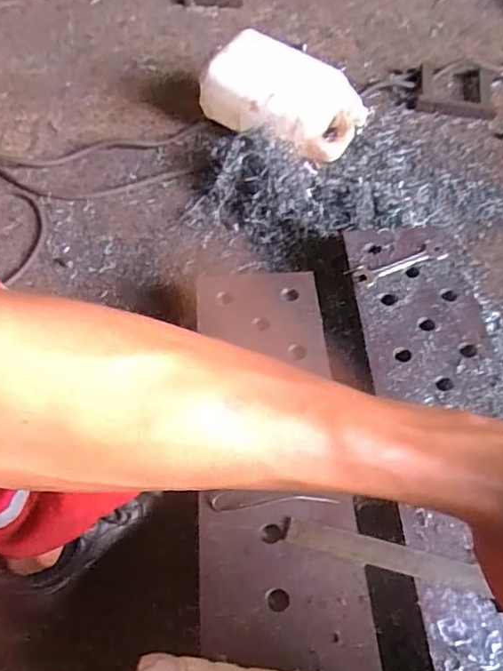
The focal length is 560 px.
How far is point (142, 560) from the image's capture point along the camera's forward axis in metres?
0.699

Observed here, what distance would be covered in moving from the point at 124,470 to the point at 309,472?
0.237 feet

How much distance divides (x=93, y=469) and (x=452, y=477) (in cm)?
14.6

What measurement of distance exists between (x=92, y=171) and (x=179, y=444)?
1104 millimetres

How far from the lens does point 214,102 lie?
3.976 feet

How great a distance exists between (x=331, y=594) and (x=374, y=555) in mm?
71

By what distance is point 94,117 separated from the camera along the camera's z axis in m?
1.334

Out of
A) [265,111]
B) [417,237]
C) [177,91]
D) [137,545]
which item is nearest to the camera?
[137,545]

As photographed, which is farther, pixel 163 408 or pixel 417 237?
pixel 417 237

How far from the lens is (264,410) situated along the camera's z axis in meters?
0.213

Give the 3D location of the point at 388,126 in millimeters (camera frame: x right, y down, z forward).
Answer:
(293, -419, 1286)

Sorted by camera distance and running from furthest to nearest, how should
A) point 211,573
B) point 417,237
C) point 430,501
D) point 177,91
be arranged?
point 177,91
point 417,237
point 211,573
point 430,501

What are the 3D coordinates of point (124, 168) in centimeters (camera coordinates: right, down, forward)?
(-25.7, -31.3, 120.8)

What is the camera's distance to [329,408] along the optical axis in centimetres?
22.5

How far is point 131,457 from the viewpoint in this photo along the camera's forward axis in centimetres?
20.0

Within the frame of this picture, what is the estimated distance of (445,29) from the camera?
1506mm

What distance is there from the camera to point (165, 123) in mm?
1311

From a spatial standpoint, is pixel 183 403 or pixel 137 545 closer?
pixel 183 403

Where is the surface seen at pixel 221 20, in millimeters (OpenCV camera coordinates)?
(-76, -759, 1573)

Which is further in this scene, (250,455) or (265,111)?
(265,111)

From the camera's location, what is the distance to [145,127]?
1.301 m

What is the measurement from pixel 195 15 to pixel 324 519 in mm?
1392

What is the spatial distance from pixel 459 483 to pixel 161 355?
0.135m
